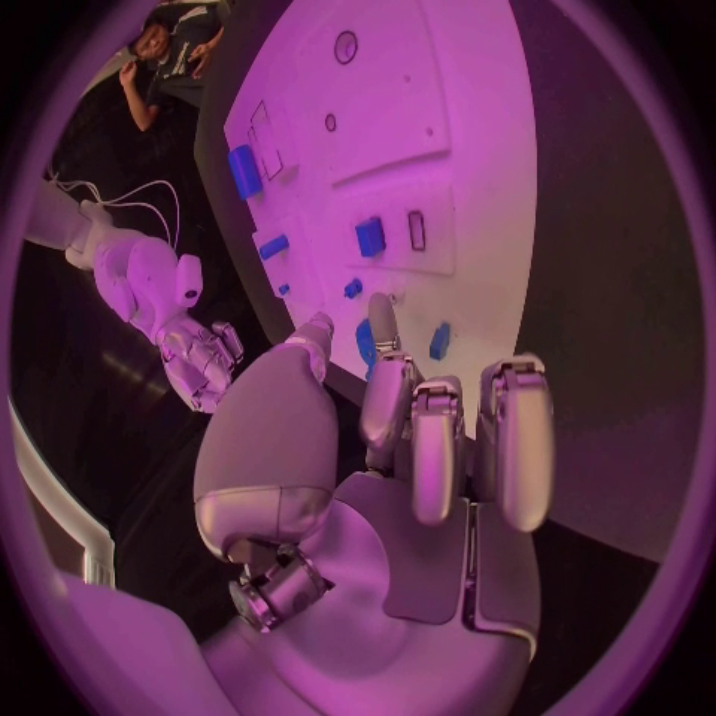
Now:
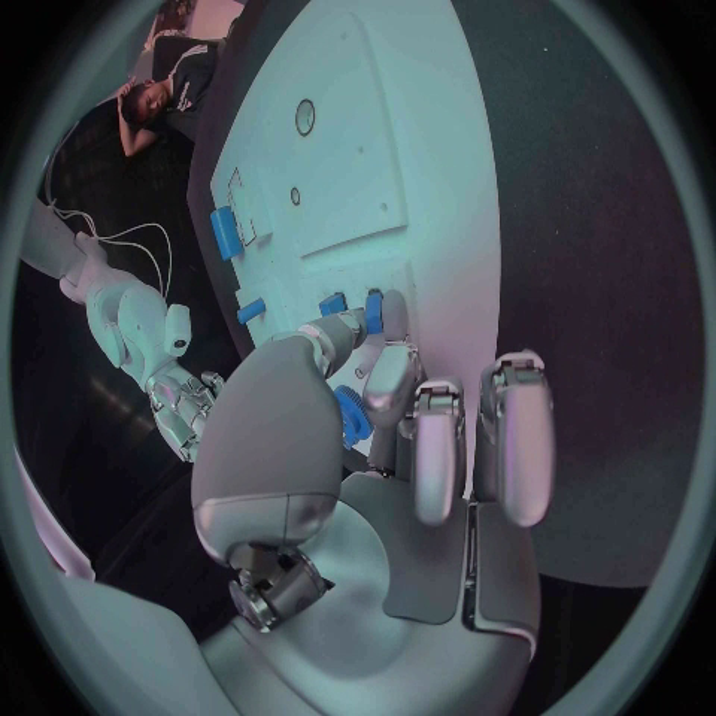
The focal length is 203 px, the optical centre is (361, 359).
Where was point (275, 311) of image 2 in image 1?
[299, 246]
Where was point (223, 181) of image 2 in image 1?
[242, 118]
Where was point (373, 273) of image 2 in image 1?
[414, 195]
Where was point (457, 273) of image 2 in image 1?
[497, 199]
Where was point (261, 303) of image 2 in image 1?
[283, 239]
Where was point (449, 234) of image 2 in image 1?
[491, 162]
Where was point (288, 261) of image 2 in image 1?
[317, 191]
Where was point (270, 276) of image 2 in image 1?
[295, 210]
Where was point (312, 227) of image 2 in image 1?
[348, 152]
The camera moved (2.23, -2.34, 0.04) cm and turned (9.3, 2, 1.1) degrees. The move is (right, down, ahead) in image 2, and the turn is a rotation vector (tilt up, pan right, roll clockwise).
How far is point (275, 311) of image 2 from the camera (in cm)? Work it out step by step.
In image 1: (299, 246)
Lens distortion: too large to triangulate
Depth ≈ 25.0 cm
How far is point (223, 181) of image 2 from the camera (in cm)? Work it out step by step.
In image 1: (242, 118)
Lens distortion: too large to triangulate
Depth ≈ 21.1 cm
